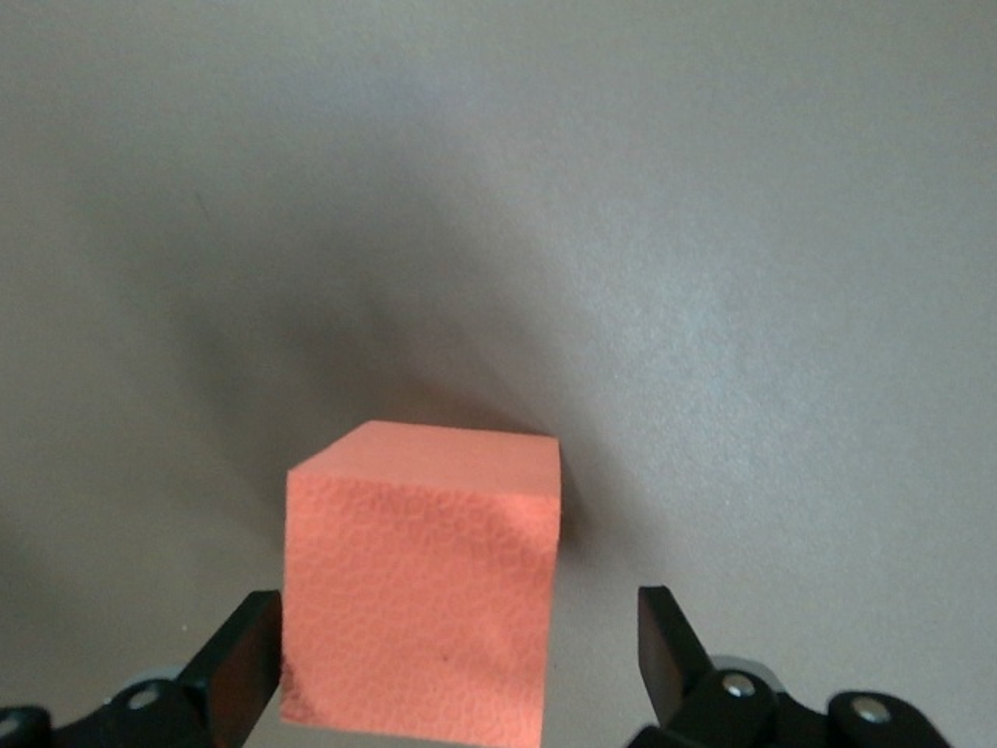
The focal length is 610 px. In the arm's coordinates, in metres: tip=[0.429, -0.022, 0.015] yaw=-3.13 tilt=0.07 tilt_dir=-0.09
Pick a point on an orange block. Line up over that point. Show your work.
Orange block: at (421, 552)
Going straight down, the gripper lands at: (462, 596)
Gap right in the image ≈ -0.003 m
Gap up in the image ≈ 0.028 m
Image right, in the arm's axes = (cos(yaw), sin(yaw)) = (cos(-3.13), sin(-3.13)) = (-1.000, -0.012)
Image up, in the arm's axes = (-sin(yaw), cos(yaw)) = (0.012, -1.000)
Move = gap right × image right + gap up × image up = -0.003 × (-1.000, -0.012) + 0.028 × (0.012, -1.000) = (0.003, -0.028) m
Target = tip + move = (0.429, -0.022) + (0.003, -0.028) = (0.432, -0.050) m
Length of the move = √(0.003² + (-0.028)²) = 0.028 m
Lined up before the move (within 0.02 m)? 0.028 ≥ 0.02, so no
